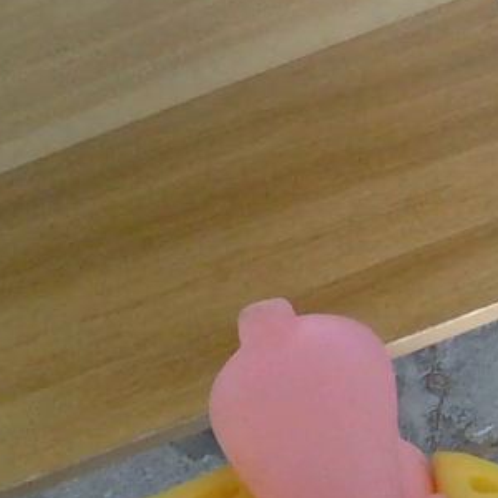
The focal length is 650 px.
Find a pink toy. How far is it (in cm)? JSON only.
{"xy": [302, 404], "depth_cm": 7.3}
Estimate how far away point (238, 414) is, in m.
0.074
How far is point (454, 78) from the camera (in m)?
0.154
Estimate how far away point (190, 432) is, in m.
0.138
